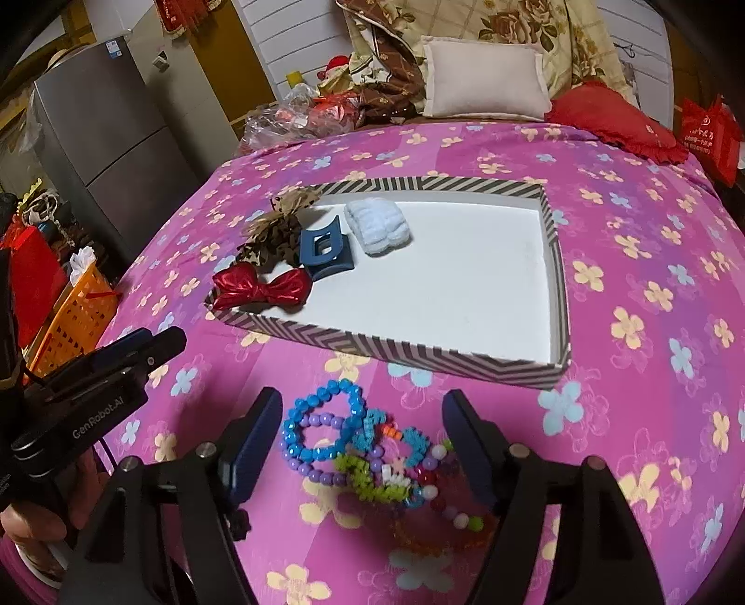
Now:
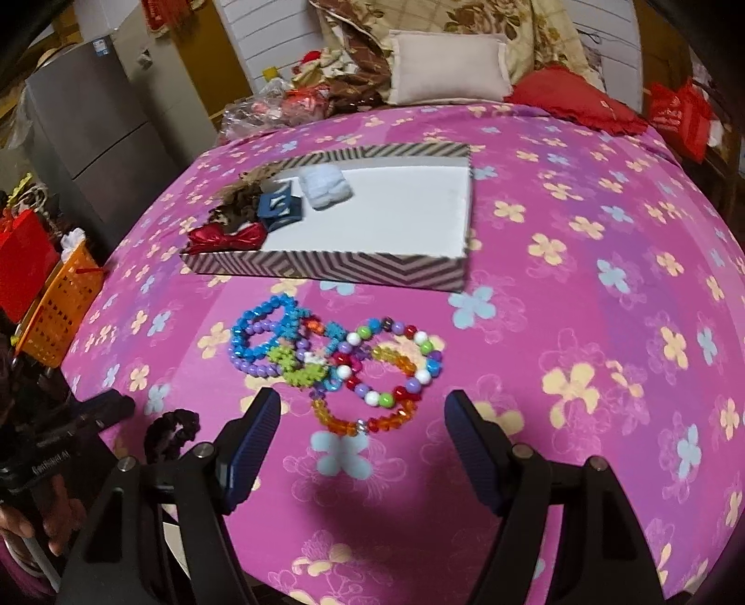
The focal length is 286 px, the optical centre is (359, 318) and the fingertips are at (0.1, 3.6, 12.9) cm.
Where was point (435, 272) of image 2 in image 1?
[534, 375]
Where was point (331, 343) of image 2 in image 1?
[413, 457]
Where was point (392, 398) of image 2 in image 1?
[482, 521]
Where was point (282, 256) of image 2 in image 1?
[345, 336]
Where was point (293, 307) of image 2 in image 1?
[358, 398]
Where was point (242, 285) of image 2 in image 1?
[286, 354]
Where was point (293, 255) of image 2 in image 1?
[360, 338]
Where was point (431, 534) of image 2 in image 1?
out of view
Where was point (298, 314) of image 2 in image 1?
[372, 421]
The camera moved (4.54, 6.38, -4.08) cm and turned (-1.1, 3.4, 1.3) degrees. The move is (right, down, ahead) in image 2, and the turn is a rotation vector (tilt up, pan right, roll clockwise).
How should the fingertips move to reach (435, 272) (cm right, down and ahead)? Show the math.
Match in image 1: (534, 375)
Lens distortion: too large to triangulate
Depth ≈ 19.9 cm
Right of the camera ≈ 5.5 cm
Down from the camera ≈ -3.3 cm
From the fingertips = (right, down, depth) − fingertips = (5.5, -3.3, 19.9) − (0.1, 3.6, 12.9) = (5.4, -6.9, 7.0) cm
Between the fingers? no
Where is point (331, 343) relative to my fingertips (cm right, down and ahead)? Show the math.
Match in image 1: (413, 457)
Lens distortion: too large to triangulate
Depth ≈ 20.1 cm
Right of the camera = (x − centre x) × depth / focal length = (331 − 359) × 20.1 / 286 = -2.0 cm
Down from the camera = (y − centre y) × depth / focal length = (343 − 318) × 20.1 / 286 = 1.8 cm
From the fingertips = (right, down, depth) − fingertips = (-2.0, 1.8, 20.1) − (0.1, 3.6, 12.9) = (-2.1, -1.8, 7.2) cm
Between the fingers? no
